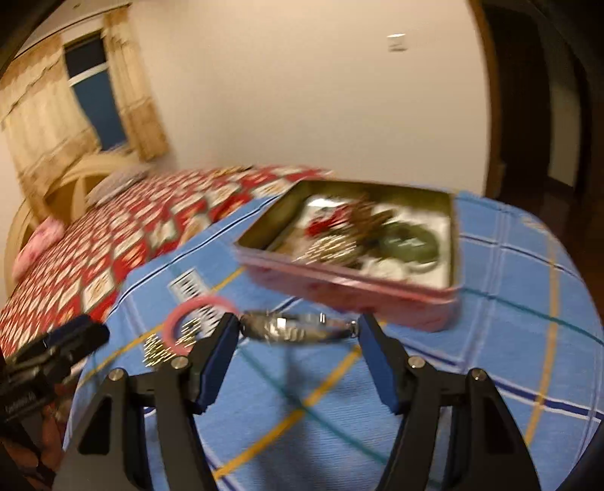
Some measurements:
Q: How far off is the surface at (306,131) from whoever took this picture?
[A] 262.1 centimeters [B] 135.2 centimeters [C] 508.4 centimeters
A: B
Q: distance from camera to the surface at (403,154)?
[A] 107.9 centimeters [B] 57.6 centimeters
A: A
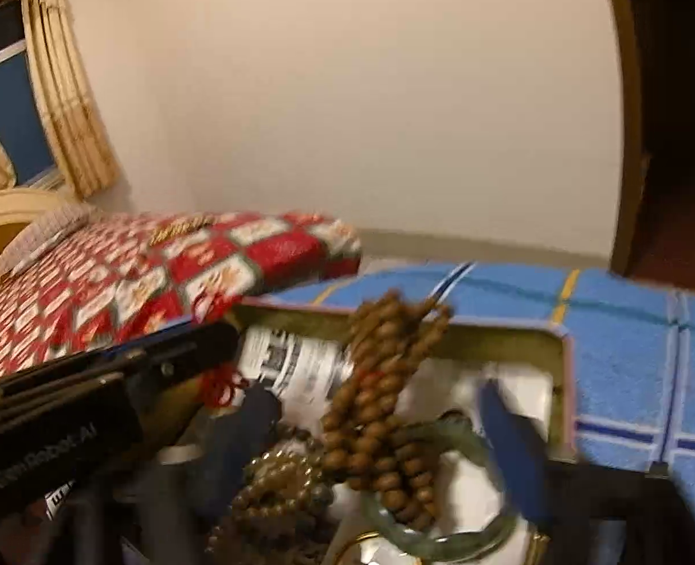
Q: How far off is the surface at (349,106) from whoever took this picture?
[A] 180.9 centimeters [B] 273.8 centimeters [C] 119.5 centimeters
A: C
Q: distance from camera to the surface at (539,408)?
[A] 7.1 centimeters [B] 3.7 centimeters [C] 13.9 centimeters [D] 1.9 centimeters
A: C
